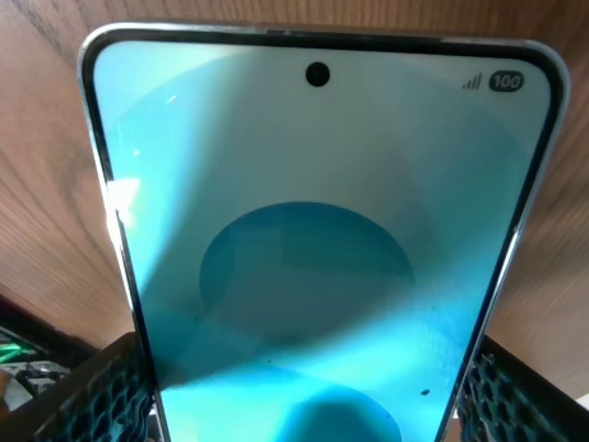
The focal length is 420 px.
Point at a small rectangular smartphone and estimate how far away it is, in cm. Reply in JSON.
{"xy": [319, 159], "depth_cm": 6.7}
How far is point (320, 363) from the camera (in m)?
0.088
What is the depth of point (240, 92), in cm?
6.3
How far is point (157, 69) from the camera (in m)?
0.062
